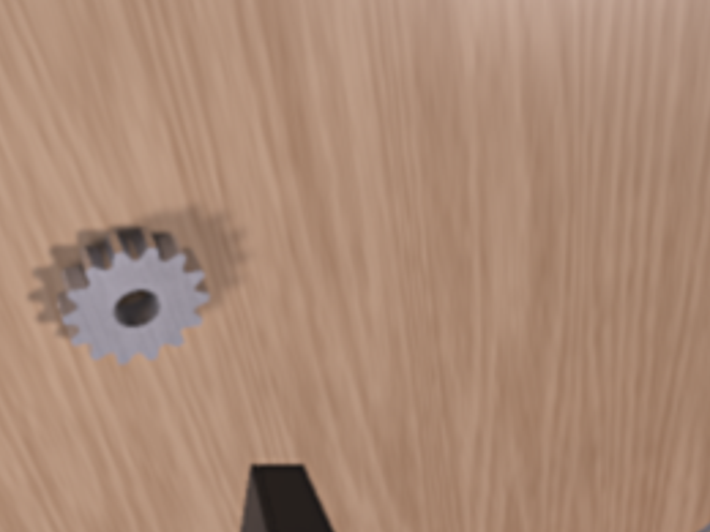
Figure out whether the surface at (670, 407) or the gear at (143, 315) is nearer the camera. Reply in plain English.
The gear at (143, 315) is closer.
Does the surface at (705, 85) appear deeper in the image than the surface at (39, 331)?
Yes
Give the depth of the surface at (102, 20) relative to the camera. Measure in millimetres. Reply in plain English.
Close to 197mm.
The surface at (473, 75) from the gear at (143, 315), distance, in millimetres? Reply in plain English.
Just about 107mm.
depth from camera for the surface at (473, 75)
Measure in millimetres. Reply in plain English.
The surface at (473, 75) sits about 252mm away.
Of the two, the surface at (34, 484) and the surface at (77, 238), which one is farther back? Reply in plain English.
The surface at (34, 484), I'd say.
